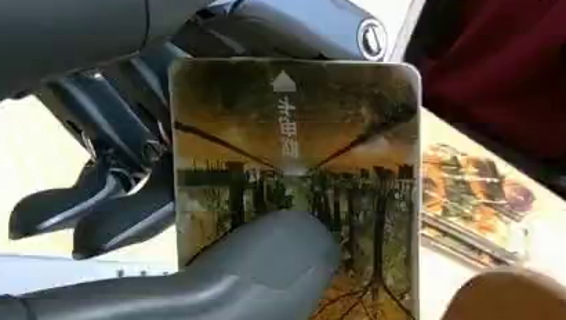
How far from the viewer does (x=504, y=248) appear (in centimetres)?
35.5

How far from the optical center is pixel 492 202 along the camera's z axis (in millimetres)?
416

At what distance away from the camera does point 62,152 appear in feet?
1.101

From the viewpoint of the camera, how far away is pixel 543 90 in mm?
691

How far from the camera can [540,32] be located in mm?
664

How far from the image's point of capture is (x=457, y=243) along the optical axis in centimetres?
35.6

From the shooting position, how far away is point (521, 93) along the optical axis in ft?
2.311

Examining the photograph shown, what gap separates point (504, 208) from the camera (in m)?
0.415

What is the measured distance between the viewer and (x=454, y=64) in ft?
2.477
